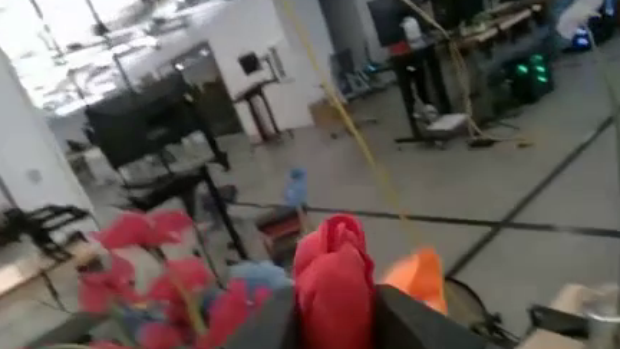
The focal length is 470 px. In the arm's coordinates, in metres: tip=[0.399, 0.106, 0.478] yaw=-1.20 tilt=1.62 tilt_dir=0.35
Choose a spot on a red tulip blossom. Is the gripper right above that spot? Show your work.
Red tulip blossom: at (335, 316)
Where the gripper would land: (330, 299)
Error right in the picture ~ 0.001 m
Error up in the picture ~ -0.016 m
Picture right, in the arm's axes = (cos(yaw), sin(yaw)) = (cos(-1.20), sin(-1.20)) = (0.362, -0.932)
Picture up, in the arm's axes = (-sin(yaw), cos(yaw)) = (0.932, 0.362)
Move = error right * picture right + error up * picture up = 0.001 * (0.362, -0.932) + (-0.016) * (0.932, 0.362) = (-0.015, -0.007) m
Target = tip + move = (0.399, 0.106) + (-0.015, -0.007) = (0.384, 0.099) m
Length of the move = sqrt((-0.015)**2 + (-0.007)**2) = 0.017 m
Lined up (within 0.02 m)? 0.017 < 0.02, so yes
